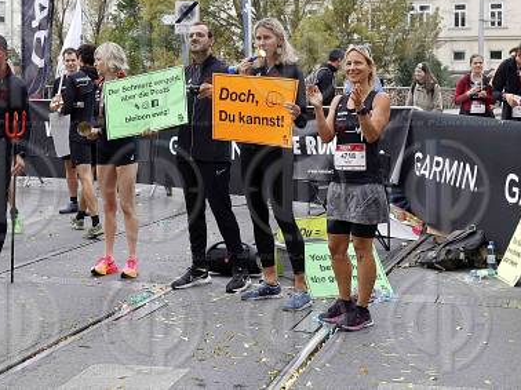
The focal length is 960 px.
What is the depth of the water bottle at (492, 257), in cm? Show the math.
Opposite edges: (491, 240), (492, 270)
True size ≈ 25.4 cm
Apparent size = √((492 − 491)² + (270 − 240)²) = 30 px
Distance = focal length × true size / apparent size = 960 × 25.4 / 30 = 812.8 cm
